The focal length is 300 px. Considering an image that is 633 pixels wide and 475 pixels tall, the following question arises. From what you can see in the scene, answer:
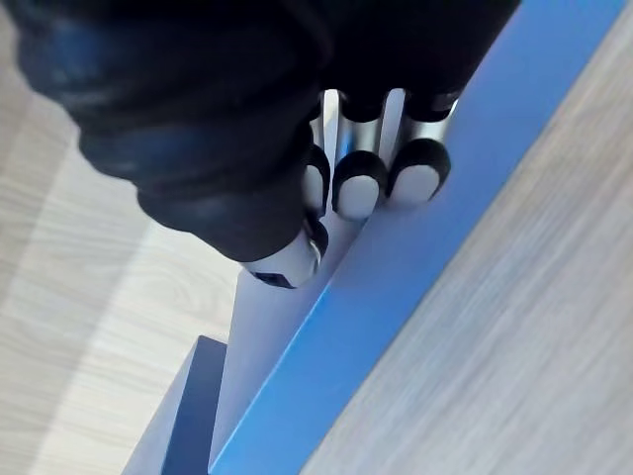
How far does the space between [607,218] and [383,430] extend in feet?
0.386

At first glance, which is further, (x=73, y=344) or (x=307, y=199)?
(x=73, y=344)

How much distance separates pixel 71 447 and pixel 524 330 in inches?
19.25

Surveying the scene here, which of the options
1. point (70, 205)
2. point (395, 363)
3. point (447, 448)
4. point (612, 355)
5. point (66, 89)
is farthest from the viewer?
point (70, 205)

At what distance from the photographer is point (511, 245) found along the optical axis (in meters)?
0.116

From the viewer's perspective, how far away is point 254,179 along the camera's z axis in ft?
0.195

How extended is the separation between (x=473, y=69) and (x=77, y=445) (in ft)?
1.679

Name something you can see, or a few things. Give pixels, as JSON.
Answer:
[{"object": "blue folder", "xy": [445, 189]}]

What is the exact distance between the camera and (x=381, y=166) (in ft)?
0.346

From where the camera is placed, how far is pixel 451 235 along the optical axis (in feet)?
0.406

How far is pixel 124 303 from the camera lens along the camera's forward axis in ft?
1.074

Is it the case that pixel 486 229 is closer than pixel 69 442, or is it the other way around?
pixel 486 229

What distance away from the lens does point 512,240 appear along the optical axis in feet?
0.384

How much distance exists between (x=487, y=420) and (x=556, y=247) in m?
0.064

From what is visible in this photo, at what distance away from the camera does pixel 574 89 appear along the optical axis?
11.6cm

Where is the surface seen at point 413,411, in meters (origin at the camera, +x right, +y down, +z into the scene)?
(0.044, 0.067, 0.123)

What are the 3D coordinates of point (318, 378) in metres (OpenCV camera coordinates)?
(0.005, 0.056, 0.130)

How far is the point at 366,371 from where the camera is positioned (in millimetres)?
141
